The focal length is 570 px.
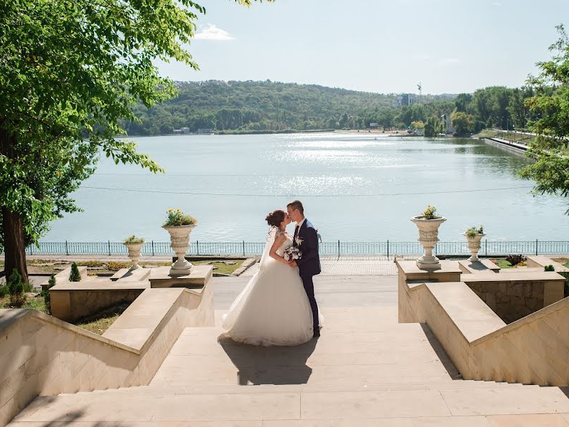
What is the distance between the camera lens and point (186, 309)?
9.72 metres

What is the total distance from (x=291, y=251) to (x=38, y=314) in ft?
12.5

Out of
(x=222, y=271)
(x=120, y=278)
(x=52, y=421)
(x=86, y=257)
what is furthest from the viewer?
(x=86, y=257)

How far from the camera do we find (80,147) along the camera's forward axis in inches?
430

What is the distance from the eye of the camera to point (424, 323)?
927cm

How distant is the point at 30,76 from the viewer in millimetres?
9297

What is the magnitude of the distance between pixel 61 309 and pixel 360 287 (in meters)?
12.9

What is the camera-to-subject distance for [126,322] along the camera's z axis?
25.6ft

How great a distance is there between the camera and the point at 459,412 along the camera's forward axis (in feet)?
14.6

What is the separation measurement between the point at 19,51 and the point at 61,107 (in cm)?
120

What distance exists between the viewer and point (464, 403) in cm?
461

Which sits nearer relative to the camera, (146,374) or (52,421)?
(52,421)

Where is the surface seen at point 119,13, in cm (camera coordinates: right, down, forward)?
(-291, -352, 1014)

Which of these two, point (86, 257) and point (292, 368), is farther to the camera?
point (86, 257)

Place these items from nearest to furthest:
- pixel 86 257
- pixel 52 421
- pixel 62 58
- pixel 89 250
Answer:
1. pixel 52 421
2. pixel 62 58
3. pixel 86 257
4. pixel 89 250

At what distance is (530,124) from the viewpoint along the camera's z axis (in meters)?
27.7

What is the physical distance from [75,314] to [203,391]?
544 cm

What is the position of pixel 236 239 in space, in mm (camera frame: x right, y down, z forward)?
(-3584, 1943, 42754)

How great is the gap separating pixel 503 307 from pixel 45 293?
1034cm

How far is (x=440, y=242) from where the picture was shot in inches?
1531

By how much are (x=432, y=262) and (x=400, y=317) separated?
141cm

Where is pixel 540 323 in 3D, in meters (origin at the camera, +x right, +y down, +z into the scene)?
(2.41, 1.03, 5.33)

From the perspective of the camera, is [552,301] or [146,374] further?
[552,301]
